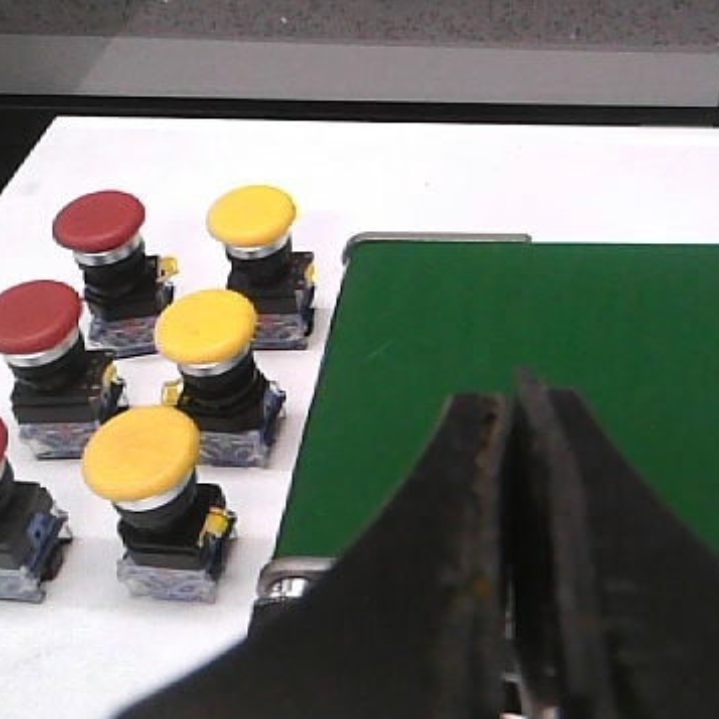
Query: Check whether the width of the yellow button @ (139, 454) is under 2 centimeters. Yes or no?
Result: no
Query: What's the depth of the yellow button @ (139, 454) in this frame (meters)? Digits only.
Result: 0.336
